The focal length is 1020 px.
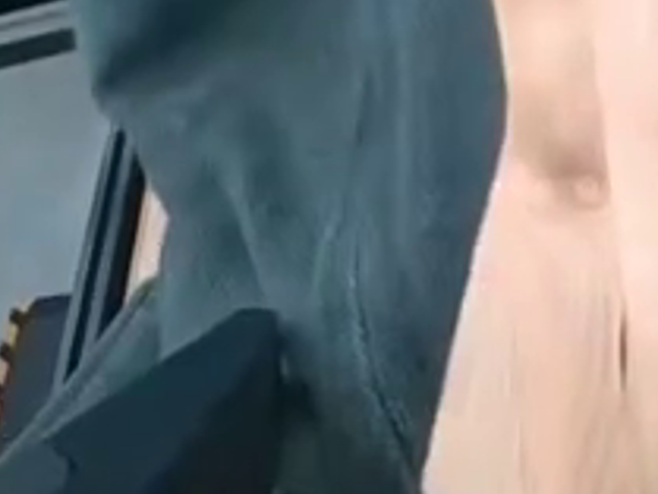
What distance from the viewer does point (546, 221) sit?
1.439ft

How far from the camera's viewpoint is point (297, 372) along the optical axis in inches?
4.41

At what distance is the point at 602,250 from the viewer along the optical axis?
0.421m

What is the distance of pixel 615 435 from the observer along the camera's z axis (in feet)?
1.239

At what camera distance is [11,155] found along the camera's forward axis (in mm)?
2146

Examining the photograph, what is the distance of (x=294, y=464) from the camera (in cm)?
11.4

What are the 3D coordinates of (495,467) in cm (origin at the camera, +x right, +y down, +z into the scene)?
(6.4, 8.4, 38.9)

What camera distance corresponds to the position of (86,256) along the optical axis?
52.1 centimetres

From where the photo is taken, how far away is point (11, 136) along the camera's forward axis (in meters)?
2.179

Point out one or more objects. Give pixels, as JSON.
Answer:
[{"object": "hat", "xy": [303, 51]}]

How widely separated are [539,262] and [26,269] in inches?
64.80

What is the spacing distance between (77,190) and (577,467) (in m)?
1.739

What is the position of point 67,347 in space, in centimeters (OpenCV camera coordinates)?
(-12.2, 4.7, 49.4)
